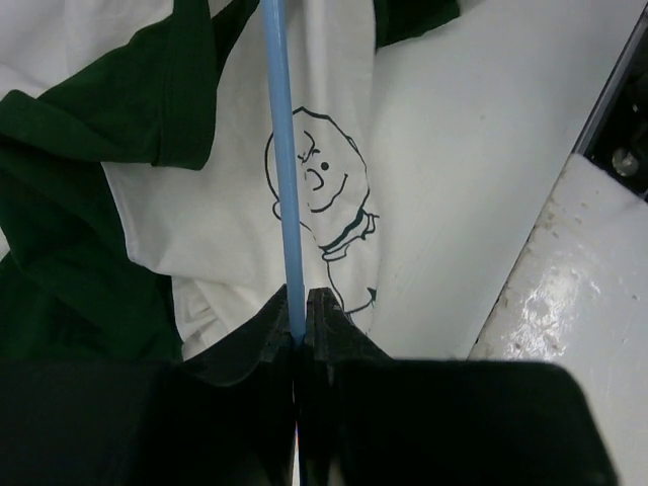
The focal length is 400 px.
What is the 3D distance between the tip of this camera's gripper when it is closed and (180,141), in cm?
9.8

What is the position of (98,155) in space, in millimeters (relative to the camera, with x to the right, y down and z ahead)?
(-99, -42, 175)

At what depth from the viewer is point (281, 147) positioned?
0.092 metres

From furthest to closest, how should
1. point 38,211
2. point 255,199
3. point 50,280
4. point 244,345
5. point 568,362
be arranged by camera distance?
point 568,362
point 255,199
point 50,280
point 38,211
point 244,345

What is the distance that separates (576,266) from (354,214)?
0.740 ft

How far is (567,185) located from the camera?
14.79 inches

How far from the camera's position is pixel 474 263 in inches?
13.56

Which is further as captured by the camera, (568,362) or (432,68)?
(432,68)

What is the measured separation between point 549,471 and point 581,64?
1.642 feet

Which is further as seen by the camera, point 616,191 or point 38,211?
point 616,191

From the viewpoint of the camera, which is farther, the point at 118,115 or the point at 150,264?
the point at 150,264

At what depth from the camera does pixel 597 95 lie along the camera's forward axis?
40.3cm

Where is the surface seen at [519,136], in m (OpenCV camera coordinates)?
(0.192, -0.109, 0.377)

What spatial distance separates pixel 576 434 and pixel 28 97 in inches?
8.64

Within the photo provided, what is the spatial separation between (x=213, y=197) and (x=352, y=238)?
0.105 metres

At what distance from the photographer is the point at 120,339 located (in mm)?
253

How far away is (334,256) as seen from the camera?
296 mm

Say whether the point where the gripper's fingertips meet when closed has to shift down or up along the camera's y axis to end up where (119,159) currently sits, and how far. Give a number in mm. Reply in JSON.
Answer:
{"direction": "up", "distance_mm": 58}

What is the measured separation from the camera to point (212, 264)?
0.896 ft

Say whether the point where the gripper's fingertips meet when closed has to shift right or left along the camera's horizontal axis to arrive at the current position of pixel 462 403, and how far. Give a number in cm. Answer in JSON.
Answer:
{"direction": "right", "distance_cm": 1.7}

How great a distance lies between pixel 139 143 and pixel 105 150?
1.5 cm

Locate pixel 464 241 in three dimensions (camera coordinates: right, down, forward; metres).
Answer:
(0.127, -0.007, 0.346)

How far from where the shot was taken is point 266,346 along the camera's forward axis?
8.6 centimetres

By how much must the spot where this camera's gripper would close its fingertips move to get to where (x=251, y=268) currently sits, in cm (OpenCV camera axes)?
(-4.3, -0.3, 13.5)

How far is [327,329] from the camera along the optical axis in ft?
0.320

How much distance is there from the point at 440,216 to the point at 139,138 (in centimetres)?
25.2

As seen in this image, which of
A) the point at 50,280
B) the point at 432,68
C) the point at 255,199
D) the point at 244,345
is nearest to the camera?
the point at 244,345
